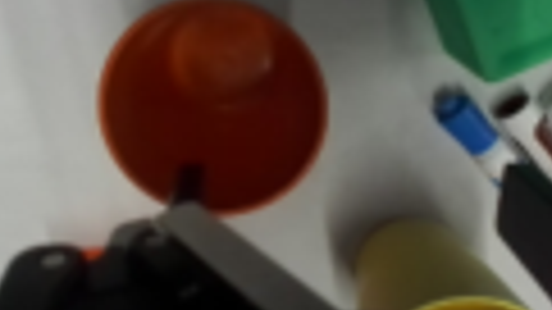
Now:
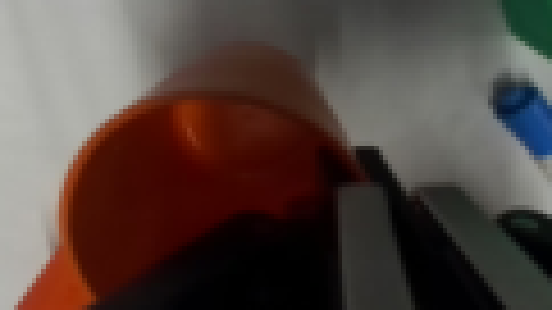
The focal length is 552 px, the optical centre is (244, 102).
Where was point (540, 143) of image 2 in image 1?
[474, 142]
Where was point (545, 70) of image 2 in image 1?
[472, 82]
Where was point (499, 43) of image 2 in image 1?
[436, 60]
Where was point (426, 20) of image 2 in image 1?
[375, 43]
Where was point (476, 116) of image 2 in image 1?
[421, 122]
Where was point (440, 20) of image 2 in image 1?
[386, 42]
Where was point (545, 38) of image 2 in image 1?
[467, 56]
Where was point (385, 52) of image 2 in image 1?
[342, 71]
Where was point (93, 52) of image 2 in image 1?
[90, 80]
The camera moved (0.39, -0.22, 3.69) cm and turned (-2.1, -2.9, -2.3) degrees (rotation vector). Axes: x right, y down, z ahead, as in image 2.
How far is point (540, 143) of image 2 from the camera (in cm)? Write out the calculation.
Same point in image 1: (474, 142)
Lens distortion: small
Corrected for the turn = (474, 142) rotated by (2.1, 2.9, 2.3) degrees = (505, 132)
Shift in x = 505 - 540 = -35 px
Pixels from centre = 505 - 244 = 261 px
Depth = (focal length * move right - pixels from centre * move ahead) / shift = (552 * 0.39 - 261 * 3.69) / (-35) = (215.28 - 963.09) / (-35) = -747.81 / (-35) = 21.4 cm
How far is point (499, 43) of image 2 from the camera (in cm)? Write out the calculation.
Same point in image 1: (436, 60)
Lens distortion: small
Corrected for the turn = (436, 60) rotated by (2.1, 2.9, 2.3) degrees = (471, 47)
Shift in x = 471 - 499 = -28 px
Pixels from centre = 471 - 244 = 227 px
Depth = (focal length * move right - pixels from centre * move ahead) / shift = (552 * 0.39 - 227 * 3.69) / (-28) = (215.28 - 837.63) / (-28) = -622.35 / (-28) = 22.2 cm
